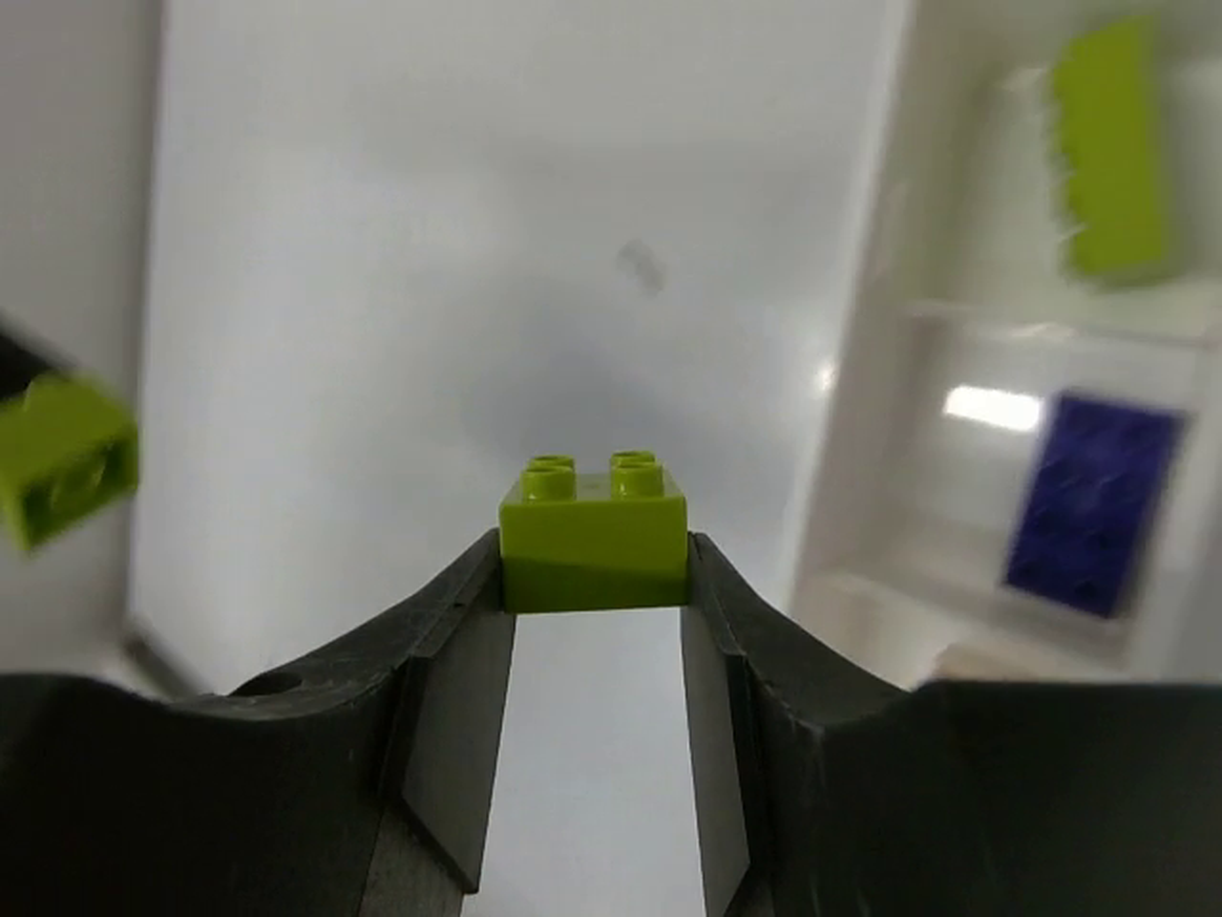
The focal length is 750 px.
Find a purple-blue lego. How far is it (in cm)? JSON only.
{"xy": [1100, 472], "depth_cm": 21.4}
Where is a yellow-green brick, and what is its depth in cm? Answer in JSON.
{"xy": [592, 543], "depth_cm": 12.6}
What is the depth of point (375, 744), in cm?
6.6
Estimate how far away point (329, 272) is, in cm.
48.4
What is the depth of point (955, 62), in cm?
22.1
